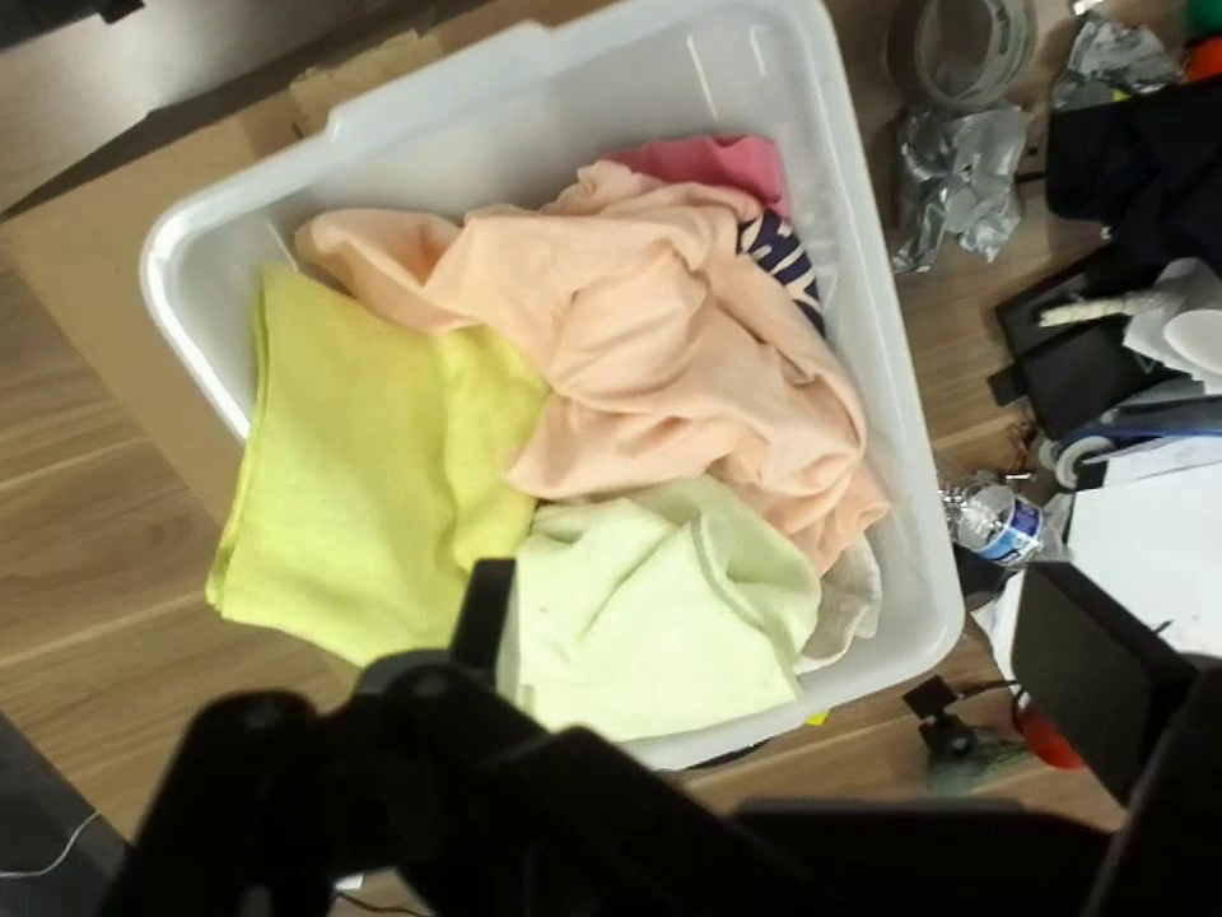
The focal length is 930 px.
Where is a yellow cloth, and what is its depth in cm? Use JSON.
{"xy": [348, 470], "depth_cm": 38.8}
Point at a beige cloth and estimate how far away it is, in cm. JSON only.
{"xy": [850, 600], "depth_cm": 51.6}
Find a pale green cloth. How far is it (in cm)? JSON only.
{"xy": [656, 624], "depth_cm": 42.5}
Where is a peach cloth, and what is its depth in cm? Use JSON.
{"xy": [656, 343], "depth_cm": 40.5}
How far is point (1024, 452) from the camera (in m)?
0.873
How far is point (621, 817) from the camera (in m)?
0.086
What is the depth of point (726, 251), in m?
0.419
